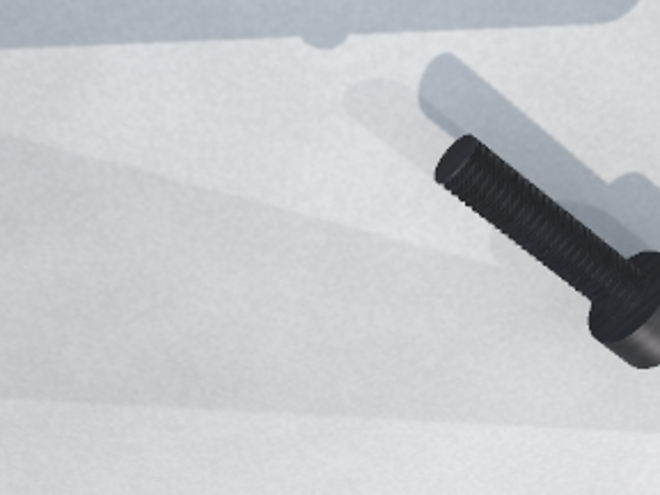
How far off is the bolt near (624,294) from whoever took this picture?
About 10.1 cm
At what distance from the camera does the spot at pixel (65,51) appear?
About 9.9 cm
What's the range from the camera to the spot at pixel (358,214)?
About 10.7 cm
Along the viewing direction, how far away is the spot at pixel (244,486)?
About 12.8 cm
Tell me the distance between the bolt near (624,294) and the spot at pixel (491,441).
About 3.0 cm
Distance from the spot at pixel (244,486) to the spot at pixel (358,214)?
About 4.1 cm
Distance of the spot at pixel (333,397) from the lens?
About 12.0 cm
